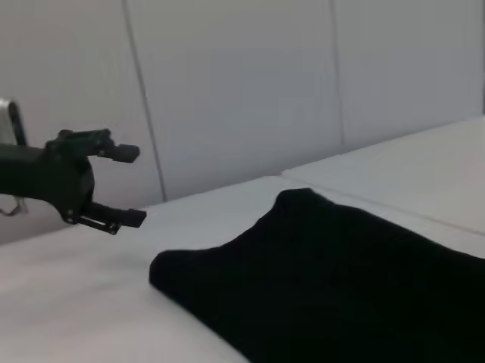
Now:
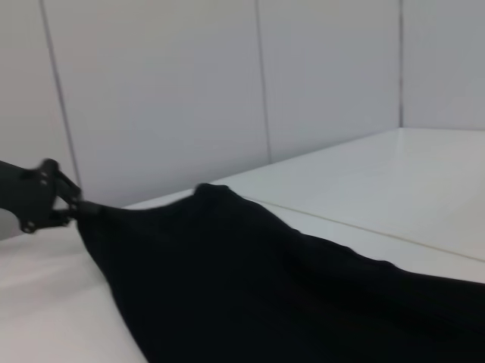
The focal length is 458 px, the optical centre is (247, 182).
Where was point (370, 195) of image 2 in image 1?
[453, 188]
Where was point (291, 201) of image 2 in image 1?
[367, 192]
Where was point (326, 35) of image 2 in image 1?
[407, 18]
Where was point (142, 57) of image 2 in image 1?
[220, 47]
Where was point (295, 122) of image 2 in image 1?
[370, 109]
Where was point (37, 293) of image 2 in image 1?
[127, 273]
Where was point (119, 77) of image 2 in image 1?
[198, 67]
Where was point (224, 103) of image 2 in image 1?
[298, 91]
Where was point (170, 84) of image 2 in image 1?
[246, 73]
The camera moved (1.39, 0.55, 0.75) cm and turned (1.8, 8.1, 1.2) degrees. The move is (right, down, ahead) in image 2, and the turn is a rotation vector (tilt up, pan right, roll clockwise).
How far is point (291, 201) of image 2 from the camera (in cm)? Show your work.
Same point in image 1: (367, 192)
Lens distortion: small
Corrected for the turn = (367, 192) rotated by (-1.8, -8.1, -1.2) degrees = (300, 204)
Disparity in x = 300 - 291 = 9 px, too small to triangulate
Estimated depth ≈ 69.4 cm
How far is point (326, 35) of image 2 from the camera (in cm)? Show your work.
Same point in image 1: (407, 18)
Lens distortion: small
Corrected for the turn = (407, 18) rotated by (-1.8, -8.1, -1.2) degrees = (333, 37)
Disparity in x = 333 - 326 = 7 px, too small to triangulate
Estimated depth ≈ 100.4 cm
